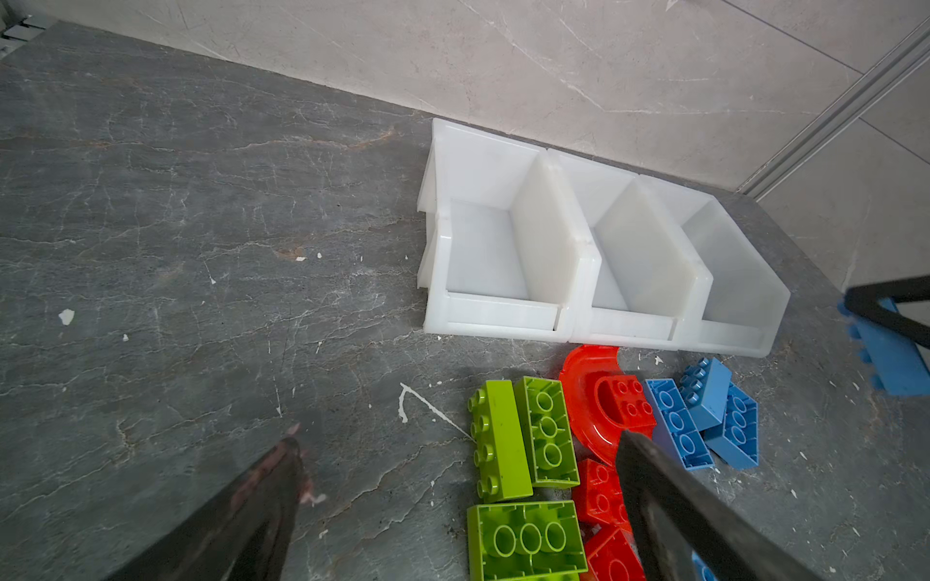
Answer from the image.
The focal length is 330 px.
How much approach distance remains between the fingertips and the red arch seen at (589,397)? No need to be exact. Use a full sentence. The red arch seen at (589,397) lies ahead of the gripper tips, along the gripper axis, by 13 centimeters.
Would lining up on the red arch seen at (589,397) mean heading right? Yes.
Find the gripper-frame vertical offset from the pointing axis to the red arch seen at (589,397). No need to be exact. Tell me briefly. Go 11 centimeters down.
